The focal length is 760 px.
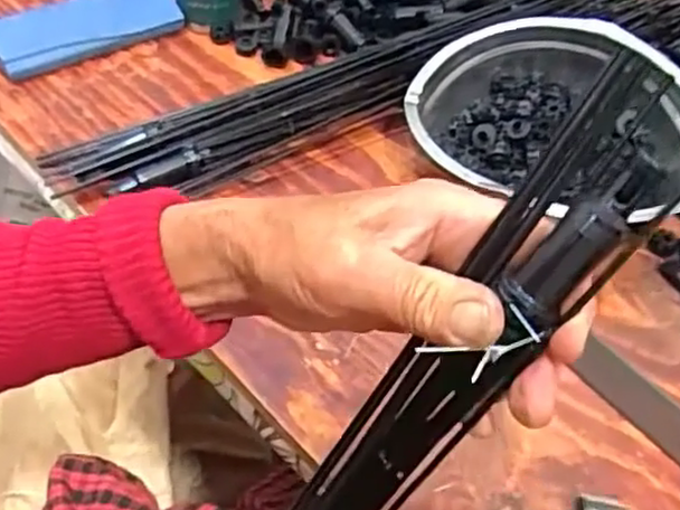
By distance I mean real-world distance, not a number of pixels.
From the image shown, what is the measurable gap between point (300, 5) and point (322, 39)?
4.4cm

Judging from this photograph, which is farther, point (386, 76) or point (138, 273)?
point (386, 76)

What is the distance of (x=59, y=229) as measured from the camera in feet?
1.072

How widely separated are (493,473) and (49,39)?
49.6 cm

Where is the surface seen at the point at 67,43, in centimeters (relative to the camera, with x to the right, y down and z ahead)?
(-23.2, -18.1, 64.3)

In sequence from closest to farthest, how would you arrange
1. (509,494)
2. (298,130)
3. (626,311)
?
(509,494)
(626,311)
(298,130)

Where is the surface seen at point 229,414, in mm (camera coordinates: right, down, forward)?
(-123, 178, 852)

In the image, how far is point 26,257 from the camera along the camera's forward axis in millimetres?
327

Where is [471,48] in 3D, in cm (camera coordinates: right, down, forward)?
(10.4, -16.4, 60.2)

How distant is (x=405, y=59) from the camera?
0.622 meters

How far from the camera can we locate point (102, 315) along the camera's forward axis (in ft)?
1.062

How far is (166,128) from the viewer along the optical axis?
57.5 cm

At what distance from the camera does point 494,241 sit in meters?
0.267

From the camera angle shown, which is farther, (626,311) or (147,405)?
(147,405)

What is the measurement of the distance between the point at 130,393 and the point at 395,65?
40.2cm

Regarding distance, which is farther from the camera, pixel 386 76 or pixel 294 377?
pixel 386 76

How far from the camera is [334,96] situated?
60.6cm

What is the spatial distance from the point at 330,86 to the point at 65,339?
348 mm

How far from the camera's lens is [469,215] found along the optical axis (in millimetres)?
270

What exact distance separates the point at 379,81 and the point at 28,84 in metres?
0.293

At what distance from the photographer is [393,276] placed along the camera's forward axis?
258 mm

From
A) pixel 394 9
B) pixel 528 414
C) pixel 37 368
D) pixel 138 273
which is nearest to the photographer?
pixel 528 414
